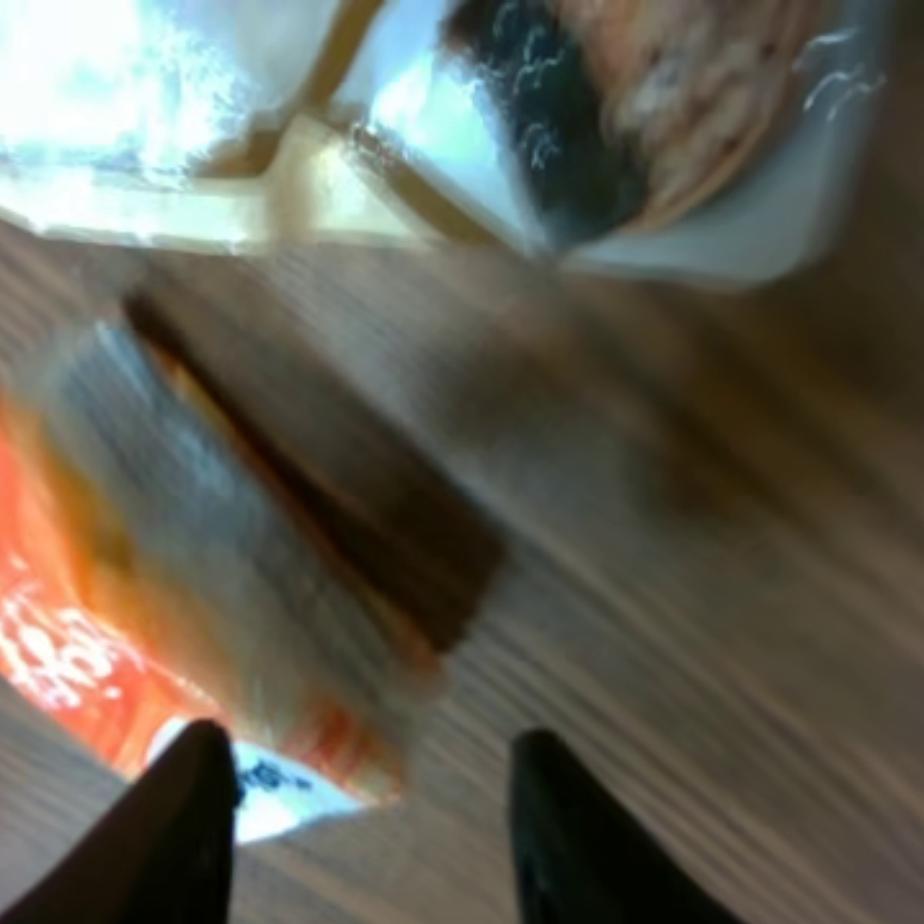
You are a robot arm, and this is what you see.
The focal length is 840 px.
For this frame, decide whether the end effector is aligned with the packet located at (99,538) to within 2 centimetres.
No
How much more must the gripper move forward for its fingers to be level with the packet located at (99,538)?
2.2 centimetres
